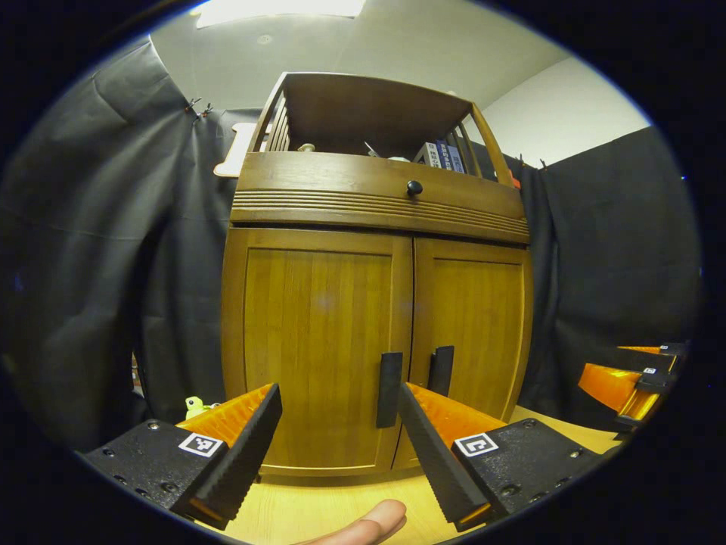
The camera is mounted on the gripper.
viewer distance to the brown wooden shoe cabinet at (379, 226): 362 millimetres
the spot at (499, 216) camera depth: 418 millimetres
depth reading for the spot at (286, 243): 331 millimetres
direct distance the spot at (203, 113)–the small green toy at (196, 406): 1253 millimetres
